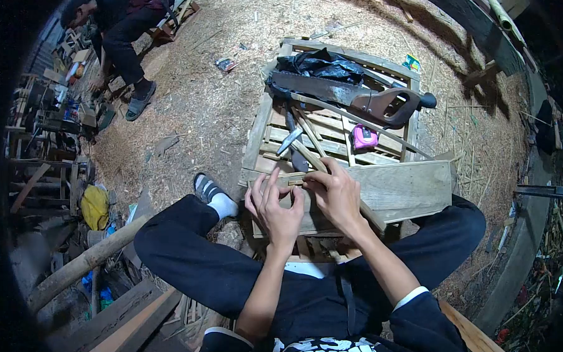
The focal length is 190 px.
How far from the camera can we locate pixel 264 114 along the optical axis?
1.421 feet

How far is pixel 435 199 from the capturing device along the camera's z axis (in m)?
0.355

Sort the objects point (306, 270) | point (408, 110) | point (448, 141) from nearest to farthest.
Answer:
point (408, 110) < point (306, 270) < point (448, 141)

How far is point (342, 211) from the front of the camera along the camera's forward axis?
1.041ft

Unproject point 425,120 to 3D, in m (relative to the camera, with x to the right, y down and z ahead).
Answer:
(0.700, -0.284, 0.732)

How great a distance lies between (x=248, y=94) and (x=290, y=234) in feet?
2.359

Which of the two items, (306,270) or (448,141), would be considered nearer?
(306,270)

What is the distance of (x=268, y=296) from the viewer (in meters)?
0.329

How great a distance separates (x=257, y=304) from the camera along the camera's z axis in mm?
322

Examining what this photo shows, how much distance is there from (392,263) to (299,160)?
0.962 ft

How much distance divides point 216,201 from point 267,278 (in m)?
0.448

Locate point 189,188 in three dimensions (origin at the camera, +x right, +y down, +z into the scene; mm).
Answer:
(-446, 57, 855)

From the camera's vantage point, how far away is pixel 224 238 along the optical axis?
0.796 m

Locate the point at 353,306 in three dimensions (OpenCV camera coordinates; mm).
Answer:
(160, 301, 348)

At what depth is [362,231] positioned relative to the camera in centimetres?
30.5

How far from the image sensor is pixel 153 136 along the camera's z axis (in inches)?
34.64

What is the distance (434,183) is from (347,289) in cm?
33.3

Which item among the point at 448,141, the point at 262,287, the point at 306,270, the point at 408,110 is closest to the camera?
the point at 262,287

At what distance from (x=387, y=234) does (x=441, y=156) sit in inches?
18.04

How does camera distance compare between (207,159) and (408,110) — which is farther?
(207,159)

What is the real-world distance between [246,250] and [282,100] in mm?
619

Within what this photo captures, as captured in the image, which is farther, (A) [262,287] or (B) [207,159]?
(B) [207,159]

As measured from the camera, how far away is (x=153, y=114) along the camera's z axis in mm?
890
